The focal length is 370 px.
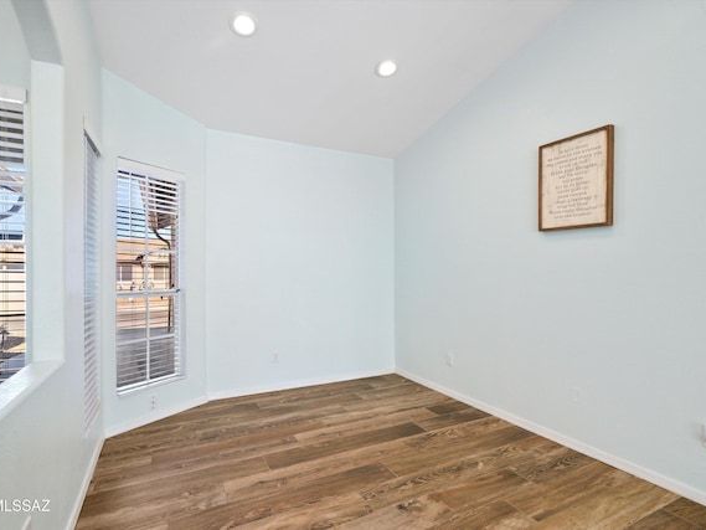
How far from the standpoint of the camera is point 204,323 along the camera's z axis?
3269 millimetres

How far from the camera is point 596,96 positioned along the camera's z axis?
248 centimetres

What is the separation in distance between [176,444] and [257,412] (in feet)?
2.38

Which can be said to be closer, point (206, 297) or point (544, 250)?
point (544, 250)

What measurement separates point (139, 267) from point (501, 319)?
2.94 m

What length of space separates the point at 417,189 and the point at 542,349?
2025 millimetres

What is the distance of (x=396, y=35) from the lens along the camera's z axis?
104 inches

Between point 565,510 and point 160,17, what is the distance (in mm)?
3582

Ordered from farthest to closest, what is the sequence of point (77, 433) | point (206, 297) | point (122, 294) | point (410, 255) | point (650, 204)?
point (410, 255), point (206, 297), point (122, 294), point (650, 204), point (77, 433)

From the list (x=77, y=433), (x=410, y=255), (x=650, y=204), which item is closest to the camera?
(x=77, y=433)

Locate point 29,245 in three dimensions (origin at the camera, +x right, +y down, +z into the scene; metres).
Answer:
(-1.40, -0.09, 1.55)

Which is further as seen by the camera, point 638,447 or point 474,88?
point 474,88

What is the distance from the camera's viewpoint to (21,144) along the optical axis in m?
1.78

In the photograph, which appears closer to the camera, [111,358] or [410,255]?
[111,358]

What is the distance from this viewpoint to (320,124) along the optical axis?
140 inches

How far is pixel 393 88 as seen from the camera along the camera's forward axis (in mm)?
3191

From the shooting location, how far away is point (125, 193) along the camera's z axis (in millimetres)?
2694

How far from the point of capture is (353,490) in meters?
2.06

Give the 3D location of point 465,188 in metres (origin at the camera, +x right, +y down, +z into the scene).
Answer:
(1.03, -0.71, 3.44)

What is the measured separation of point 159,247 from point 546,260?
3.01 meters

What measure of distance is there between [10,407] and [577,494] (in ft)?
8.54

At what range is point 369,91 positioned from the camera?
3.18 m

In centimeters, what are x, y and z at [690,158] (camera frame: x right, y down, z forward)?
(182, -57, 207)
